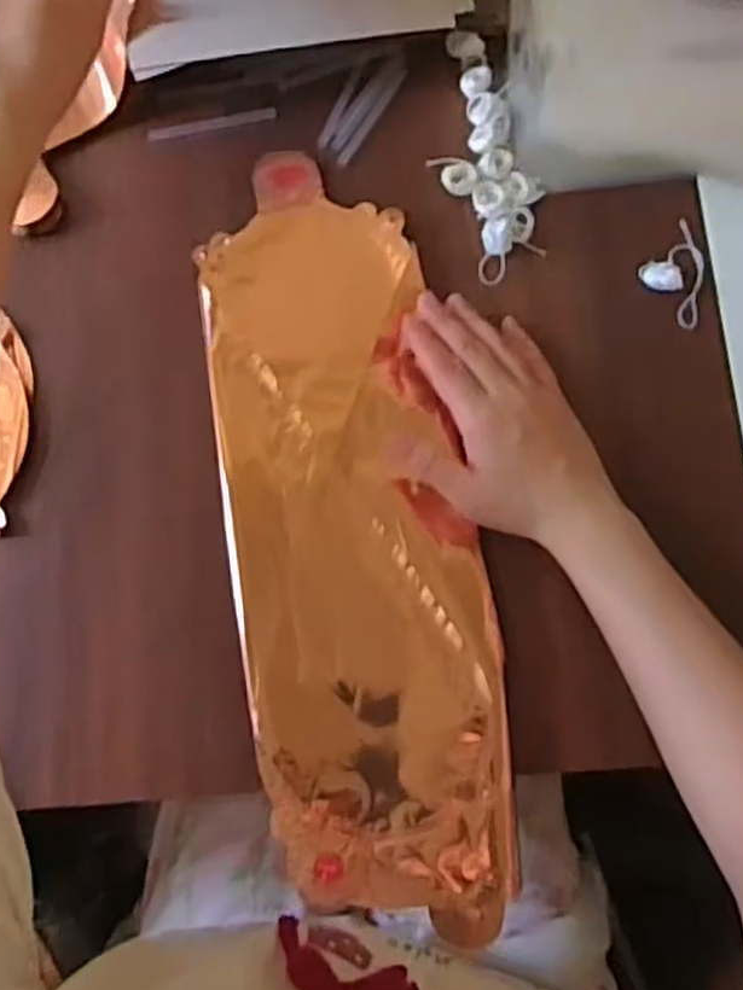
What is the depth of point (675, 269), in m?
0.517
